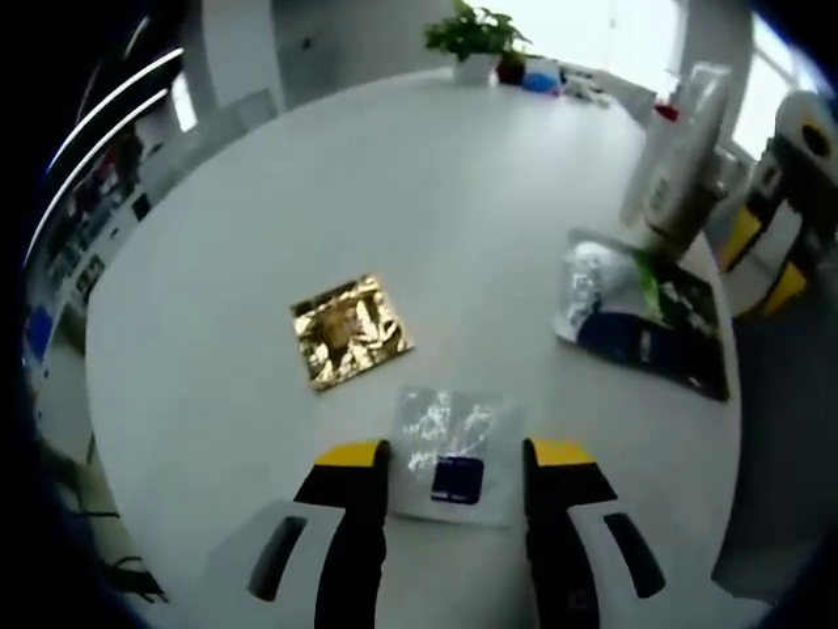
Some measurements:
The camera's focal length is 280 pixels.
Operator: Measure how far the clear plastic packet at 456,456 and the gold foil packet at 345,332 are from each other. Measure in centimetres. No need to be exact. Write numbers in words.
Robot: nine centimetres
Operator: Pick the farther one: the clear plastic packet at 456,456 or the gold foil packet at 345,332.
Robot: the gold foil packet
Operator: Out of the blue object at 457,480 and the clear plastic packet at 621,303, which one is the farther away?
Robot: the clear plastic packet
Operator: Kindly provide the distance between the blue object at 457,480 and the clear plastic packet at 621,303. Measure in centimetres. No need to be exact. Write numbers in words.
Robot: fifteen centimetres
